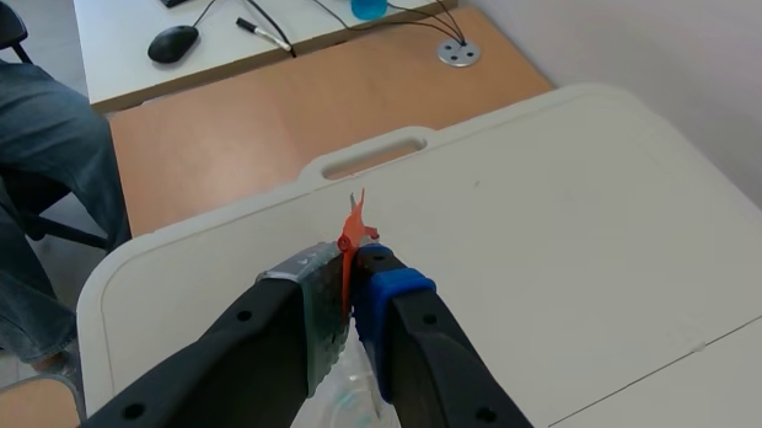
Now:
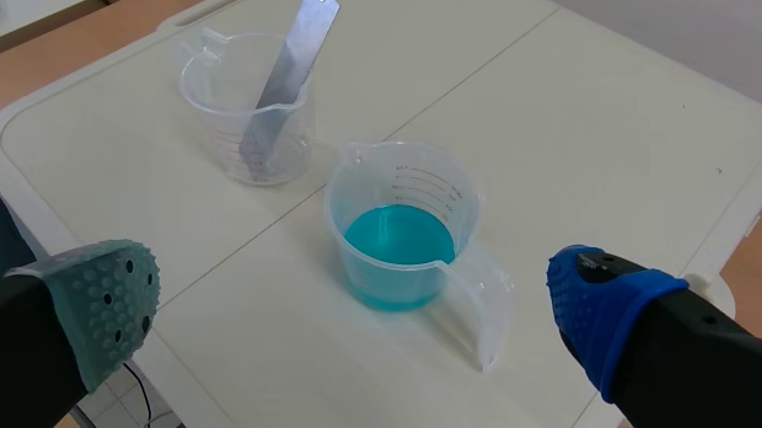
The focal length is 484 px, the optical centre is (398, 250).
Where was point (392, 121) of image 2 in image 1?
[532, 413]
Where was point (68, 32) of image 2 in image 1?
[248, 81]
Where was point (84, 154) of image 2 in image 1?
[172, 335]
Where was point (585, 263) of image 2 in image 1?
on the gripper
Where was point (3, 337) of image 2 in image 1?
on the gripper
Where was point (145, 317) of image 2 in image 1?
on the gripper
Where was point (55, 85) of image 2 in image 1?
[178, 228]
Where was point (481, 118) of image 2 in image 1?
out of view
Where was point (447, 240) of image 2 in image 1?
out of view
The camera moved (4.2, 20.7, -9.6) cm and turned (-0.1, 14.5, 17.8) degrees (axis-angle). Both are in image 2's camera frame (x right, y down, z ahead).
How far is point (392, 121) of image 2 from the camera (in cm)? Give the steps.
In image 1: (532, 413)
Lens distortion: small
Without the rotation = (532, 413) rotated by (0.1, -14.5, -17.8) degrees = (449, 376)
Disparity in y = 376 - 121 = 255 px
Pixels from centre = 376 - 250 = 126 px
Depth = (focal length × move down - pixels from centre × move ahead) / disparity = (484 × 20.7 - 126 × (-9.6)) / 255 = (10018.8 - (-1209.6)) / 255 = 11228.4 / 255 = 44.0 cm
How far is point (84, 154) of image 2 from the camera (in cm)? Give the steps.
In image 1: (172, 335)
Lens distortion: small
Without the rotation = (172, 335) rotated by (0.1, -14.5, -17.8) degrees = (47, 444)
Disparity in y = 444 - 154 = 290 px
Pixels from centre = 444 - 250 = 194 px
Depth = (focal length × move down - pixels from centre × move ahead) / disparity = (484 × 20.7 - 194 × (-9.6)) / 290 = (10018.8 - (-1862.4)) / 290 = 11881.2 / 290 = 41.0 cm
